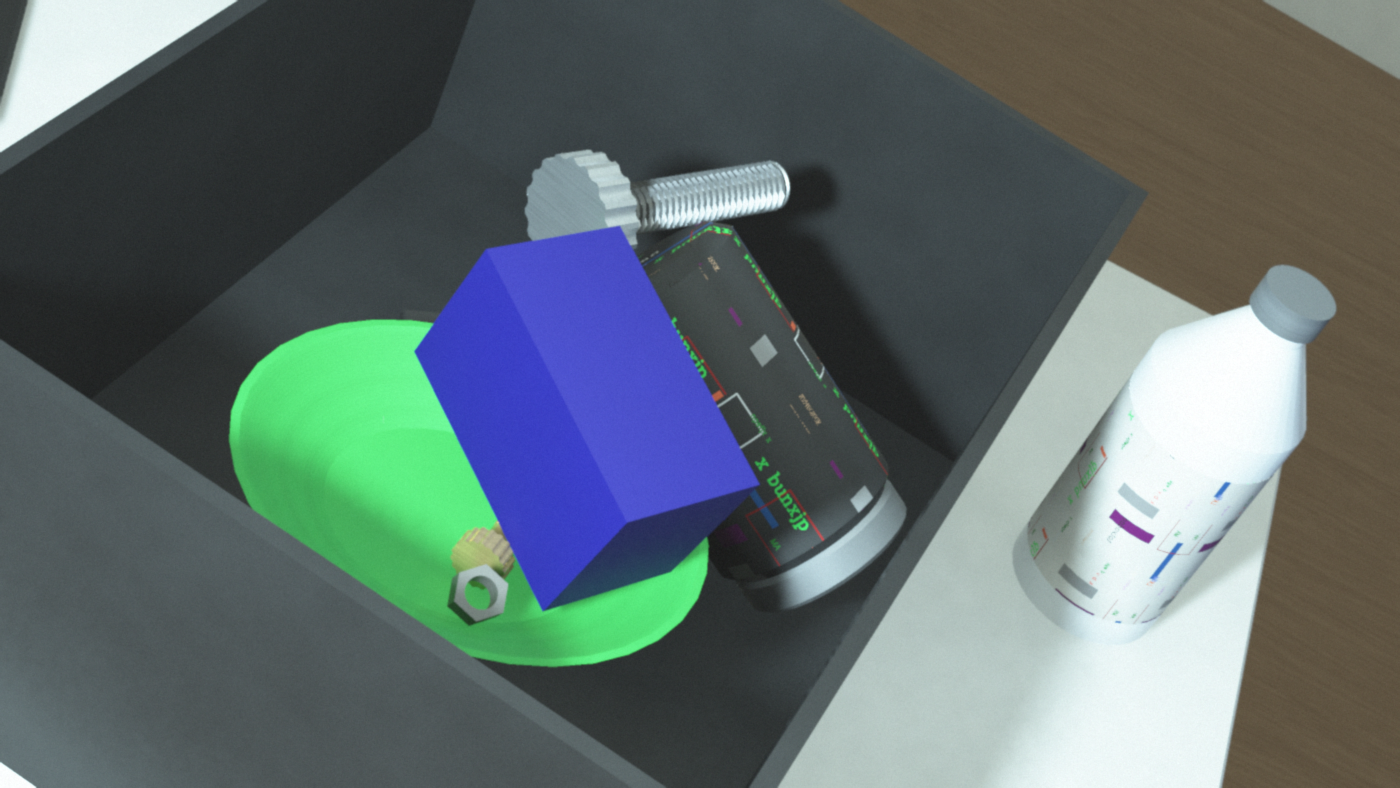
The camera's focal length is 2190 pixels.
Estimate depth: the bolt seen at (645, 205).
0.809 meters
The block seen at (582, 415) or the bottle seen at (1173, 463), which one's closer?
the block
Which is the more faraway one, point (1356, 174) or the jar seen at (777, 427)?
point (1356, 174)
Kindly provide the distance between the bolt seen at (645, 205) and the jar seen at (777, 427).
0.095 meters
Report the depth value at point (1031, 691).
0.907 meters
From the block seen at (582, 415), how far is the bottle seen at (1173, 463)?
0.308 meters
